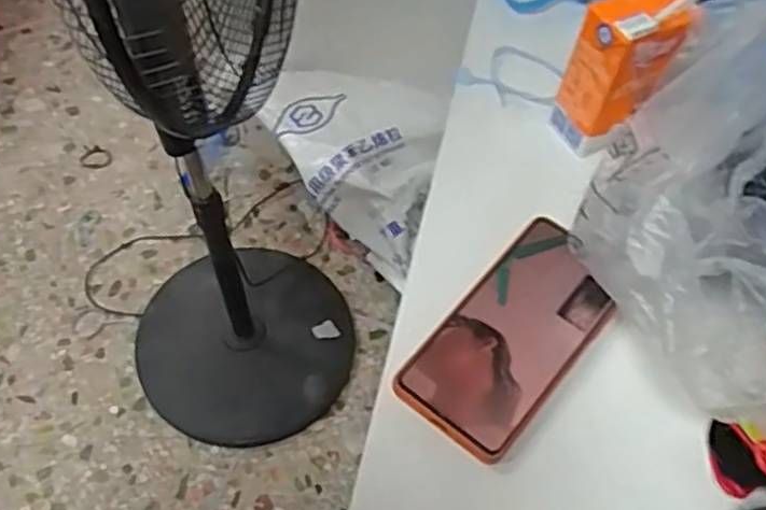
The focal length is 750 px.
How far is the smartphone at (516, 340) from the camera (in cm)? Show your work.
Edge pixels: (566, 230), (419, 415)
Real span parallel to the image plane: about 14.6 cm
Span in pixels = sqrt((566 - 419)^2 + (415 - 230)^2) = 236 px
Distance from the camera = focal length * real span / span in pixels = 750 * 14.6 / 236 = 46.4 cm
